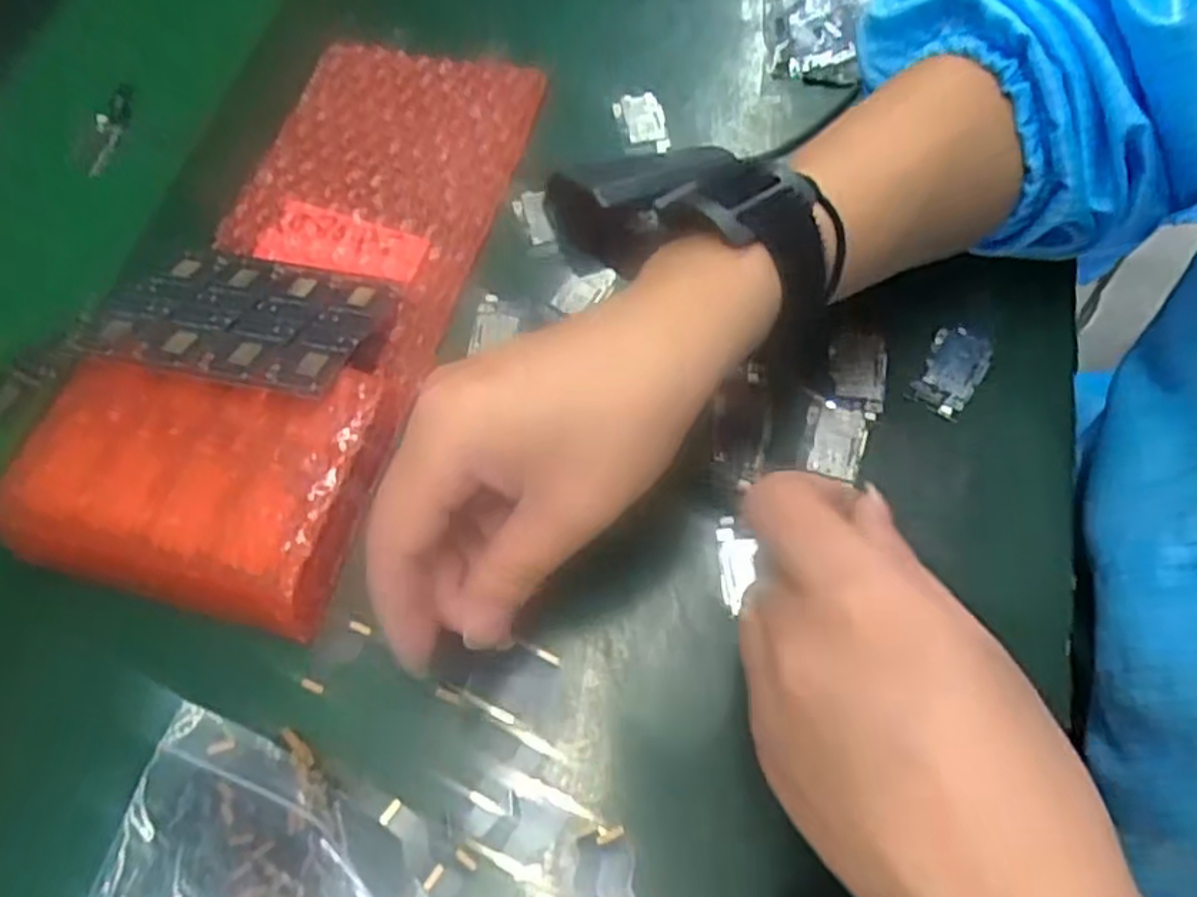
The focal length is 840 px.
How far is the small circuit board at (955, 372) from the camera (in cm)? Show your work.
Edges: (972, 329), (932, 411)
Real size ≈ 3.5 cm
Size in the image = √((972 − 932)² + (411 − 329)²) = 91 px
Depth = focal length × real size ÷ size in the image = 840 × 3.5 ÷ 91 = 32.3 cm
